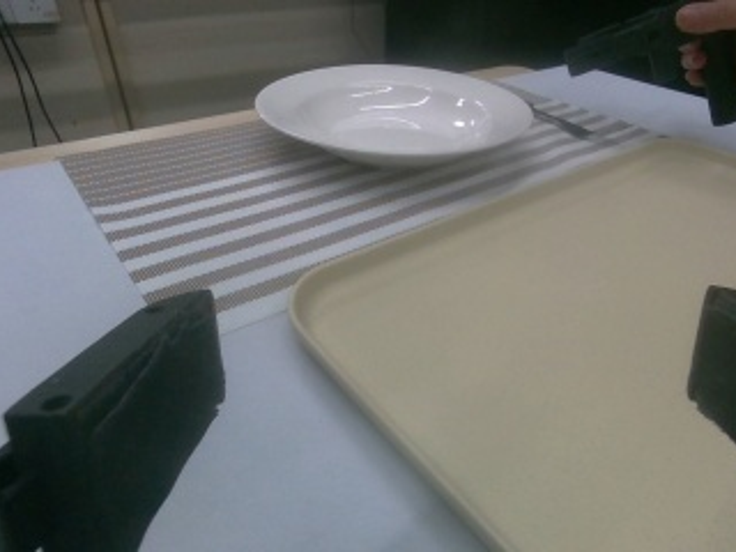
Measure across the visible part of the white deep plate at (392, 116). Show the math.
True size ~ 20.2 cm
Edge pixels: (261, 115), (530, 115)
Size in the image = 530 - 261 = 269 px
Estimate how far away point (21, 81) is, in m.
1.161
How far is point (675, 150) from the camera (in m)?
0.415
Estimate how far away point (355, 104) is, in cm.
44.0
